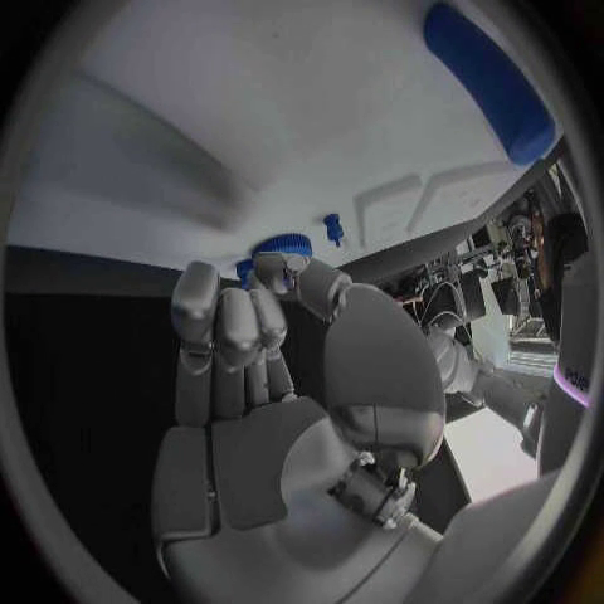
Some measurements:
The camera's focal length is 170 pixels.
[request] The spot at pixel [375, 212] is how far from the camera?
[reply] 12.6 centimetres
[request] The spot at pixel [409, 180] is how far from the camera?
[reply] 10.0 centimetres
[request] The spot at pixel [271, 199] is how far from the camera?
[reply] 9.9 centimetres
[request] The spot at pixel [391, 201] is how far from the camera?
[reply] 11.3 centimetres
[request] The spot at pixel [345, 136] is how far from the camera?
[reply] 6.4 centimetres
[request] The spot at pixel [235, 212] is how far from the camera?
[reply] 10.0 centimetres
